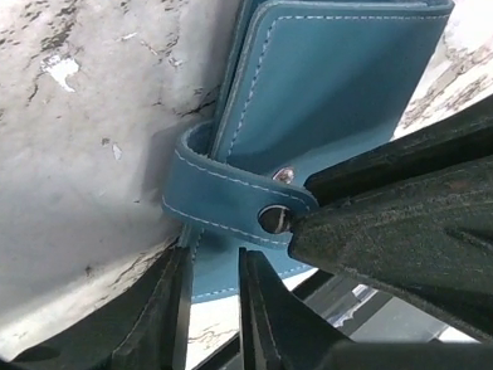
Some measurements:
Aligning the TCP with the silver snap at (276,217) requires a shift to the right.
